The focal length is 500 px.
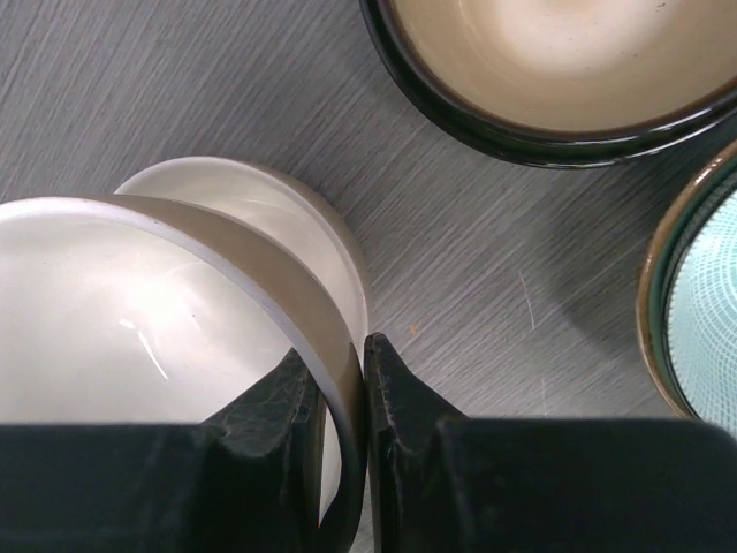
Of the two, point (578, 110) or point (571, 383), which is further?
point (571, 383)

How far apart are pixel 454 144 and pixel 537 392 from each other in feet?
0.393

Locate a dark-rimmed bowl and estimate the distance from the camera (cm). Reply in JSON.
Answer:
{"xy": [587, 69], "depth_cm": 16.5}

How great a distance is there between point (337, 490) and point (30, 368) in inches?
3.87

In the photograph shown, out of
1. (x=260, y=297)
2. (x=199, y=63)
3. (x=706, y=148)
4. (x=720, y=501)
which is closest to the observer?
(x=720, y=501)

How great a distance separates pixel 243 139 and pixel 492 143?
0.131 meters

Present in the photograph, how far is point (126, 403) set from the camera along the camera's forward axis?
0.159m

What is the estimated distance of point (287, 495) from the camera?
6.0cm

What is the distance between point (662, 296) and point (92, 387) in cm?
17.3

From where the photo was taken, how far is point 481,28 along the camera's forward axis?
0.570 ft

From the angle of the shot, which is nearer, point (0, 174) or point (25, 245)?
point (25, 245)

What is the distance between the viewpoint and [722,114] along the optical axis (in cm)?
12.2

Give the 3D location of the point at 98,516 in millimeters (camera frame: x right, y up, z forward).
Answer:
(-17, -15, 30)

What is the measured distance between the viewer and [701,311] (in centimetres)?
17.2

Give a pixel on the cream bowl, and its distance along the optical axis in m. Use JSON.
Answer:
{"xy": [104, 311], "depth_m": 0.150}

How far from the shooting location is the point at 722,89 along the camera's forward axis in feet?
0.391

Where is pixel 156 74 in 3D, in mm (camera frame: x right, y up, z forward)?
(-99, 94, 229)

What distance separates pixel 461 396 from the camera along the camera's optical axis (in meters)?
0.243

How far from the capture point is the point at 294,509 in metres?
0.066
